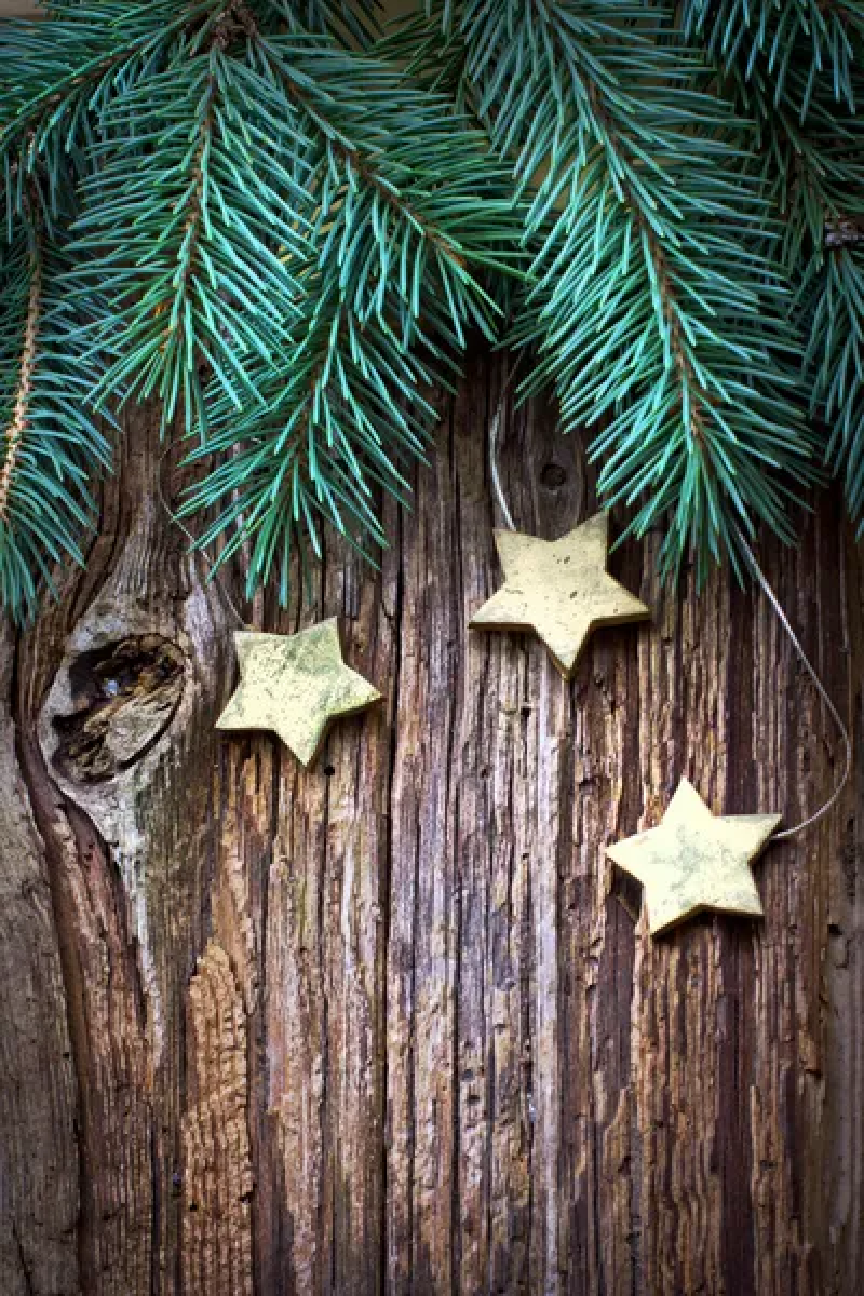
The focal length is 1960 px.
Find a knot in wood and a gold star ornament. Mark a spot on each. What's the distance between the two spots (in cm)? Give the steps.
Knot in wood: at (117, 705), depth ≈ 57.5 cm
Gold star ornament: at (558, 590), depth ≈ 55.6 cm
Offset in the image plane ≈ 13.2 cm
Depth offset = 57.5 - 55.6 = 1.9 cm
Total distance = sqrt(offset in the image plane^2 + depth offset^2) = sqrt(13.2^2 + 1.9^2) = 13.3 cm
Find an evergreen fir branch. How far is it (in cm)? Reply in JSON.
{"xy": [359, 309], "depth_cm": 51.8}
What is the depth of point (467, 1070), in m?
0.554
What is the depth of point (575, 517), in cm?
57.2
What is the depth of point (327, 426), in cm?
52.6
